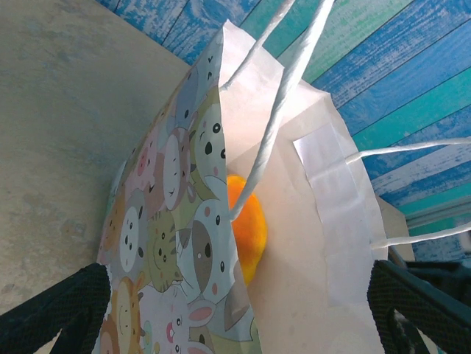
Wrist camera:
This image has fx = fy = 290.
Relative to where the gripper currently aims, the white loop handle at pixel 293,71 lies 25 mm to the right and 56 mm up.
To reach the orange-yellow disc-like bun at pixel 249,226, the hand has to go right.
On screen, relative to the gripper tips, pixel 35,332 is lower.
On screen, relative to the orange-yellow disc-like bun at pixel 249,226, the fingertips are lower.
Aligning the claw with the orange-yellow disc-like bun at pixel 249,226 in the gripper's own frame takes 10 mm to the right and 94 mm down.
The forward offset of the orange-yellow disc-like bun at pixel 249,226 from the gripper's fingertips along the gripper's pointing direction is 154 mm.
